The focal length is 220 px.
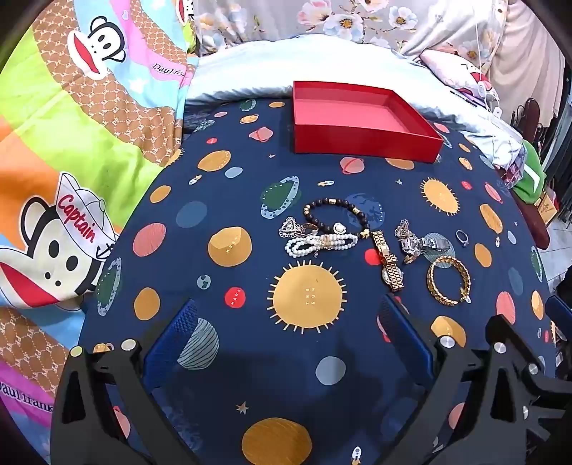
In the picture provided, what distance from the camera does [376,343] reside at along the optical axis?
15.9 centimetres

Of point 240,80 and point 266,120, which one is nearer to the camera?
point 266,120

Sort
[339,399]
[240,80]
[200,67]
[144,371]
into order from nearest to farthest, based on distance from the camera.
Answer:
[144,371] < [339,399] < [240,80] < [200,67]

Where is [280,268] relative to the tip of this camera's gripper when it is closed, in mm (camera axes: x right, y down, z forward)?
(-5, -1, 75)

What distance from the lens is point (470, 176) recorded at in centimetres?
29.2

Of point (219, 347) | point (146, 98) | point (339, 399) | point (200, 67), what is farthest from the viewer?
point (200, 67)

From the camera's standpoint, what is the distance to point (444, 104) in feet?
1.441

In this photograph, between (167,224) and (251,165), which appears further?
(251,165)

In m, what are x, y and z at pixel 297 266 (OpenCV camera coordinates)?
(0.011, 0.032, 0.207)

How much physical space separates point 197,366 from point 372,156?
34.3 centimetres

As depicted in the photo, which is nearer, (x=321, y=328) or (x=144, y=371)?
(x=144, y=371)

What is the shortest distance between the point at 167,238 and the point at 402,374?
0.904 ft

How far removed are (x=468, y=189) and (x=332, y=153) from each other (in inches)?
9.51

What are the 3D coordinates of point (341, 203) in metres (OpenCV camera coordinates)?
(0.064, -0.033, 0.247)

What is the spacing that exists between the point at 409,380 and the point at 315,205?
0.678ft

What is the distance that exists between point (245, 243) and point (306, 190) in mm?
101

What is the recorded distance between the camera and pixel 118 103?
295 mm

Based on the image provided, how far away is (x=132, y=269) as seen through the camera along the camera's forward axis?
0.204 meters

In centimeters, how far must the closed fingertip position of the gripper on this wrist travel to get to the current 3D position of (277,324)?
6.2

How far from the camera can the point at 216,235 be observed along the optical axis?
229mm

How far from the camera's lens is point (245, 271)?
204 millimetres

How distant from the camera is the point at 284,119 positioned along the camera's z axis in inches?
15.05

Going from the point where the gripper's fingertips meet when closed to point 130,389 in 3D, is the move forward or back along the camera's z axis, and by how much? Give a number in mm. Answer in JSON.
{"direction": "back", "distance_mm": 90}

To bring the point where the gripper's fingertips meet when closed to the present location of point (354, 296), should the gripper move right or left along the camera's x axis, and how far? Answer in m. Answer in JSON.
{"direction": "right", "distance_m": 0.062}

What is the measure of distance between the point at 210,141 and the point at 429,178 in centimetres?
36.9

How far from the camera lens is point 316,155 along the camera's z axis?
0.305 meters

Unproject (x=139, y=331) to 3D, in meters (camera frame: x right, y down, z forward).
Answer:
(-0.142, 0.096, 0.164)
